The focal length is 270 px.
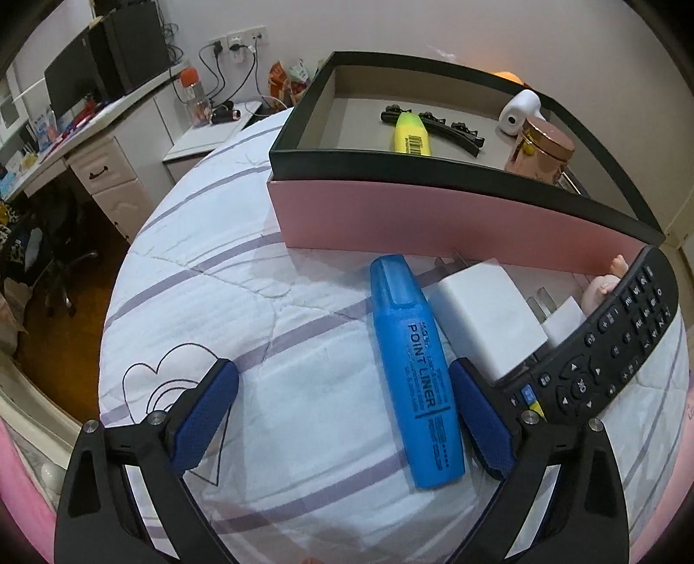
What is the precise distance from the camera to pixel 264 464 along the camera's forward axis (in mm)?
87

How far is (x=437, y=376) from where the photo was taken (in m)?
0.096

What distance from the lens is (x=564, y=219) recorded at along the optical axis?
0.098 meters

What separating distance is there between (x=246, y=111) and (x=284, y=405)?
110.4cm

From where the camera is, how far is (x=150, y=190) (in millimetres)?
715

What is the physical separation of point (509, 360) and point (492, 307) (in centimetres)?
2.4

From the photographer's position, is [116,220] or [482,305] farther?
[116,220]

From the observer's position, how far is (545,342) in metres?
0.094

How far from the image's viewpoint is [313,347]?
11.4cm

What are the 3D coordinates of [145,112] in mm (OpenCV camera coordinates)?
(-663, -588, 580)

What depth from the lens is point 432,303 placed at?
0.387 feet

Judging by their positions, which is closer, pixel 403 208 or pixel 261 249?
pixel 403 208

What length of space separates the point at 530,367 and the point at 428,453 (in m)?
0.055

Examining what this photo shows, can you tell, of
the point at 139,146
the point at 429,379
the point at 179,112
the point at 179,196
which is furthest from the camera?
the point at 179,112

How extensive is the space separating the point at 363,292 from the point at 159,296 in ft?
0.373

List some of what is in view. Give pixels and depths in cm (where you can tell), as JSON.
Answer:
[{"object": "black remote", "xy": [607, 339]}, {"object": "white charger", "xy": [485, 316], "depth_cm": 10.0}, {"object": "blue highlighter", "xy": [412, 369], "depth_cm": 9.7}]

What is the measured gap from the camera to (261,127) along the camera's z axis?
0.221 metres

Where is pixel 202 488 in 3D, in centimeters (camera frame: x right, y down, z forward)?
(-6.0, 8.8, 7.9)
